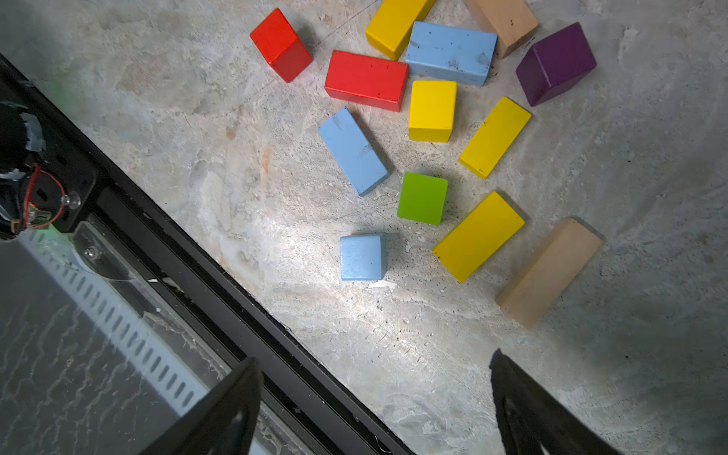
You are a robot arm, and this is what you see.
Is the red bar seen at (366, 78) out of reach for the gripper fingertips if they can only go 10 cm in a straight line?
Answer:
yes
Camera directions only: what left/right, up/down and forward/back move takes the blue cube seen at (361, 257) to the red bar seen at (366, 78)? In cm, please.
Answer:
0.3 cm right, then 12.7 cm up, then 1.3 cm forward
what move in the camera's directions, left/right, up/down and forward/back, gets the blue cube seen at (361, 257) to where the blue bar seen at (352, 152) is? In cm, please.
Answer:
0.8 cm left, then 7.4 cm up, then 1.5 cm forward
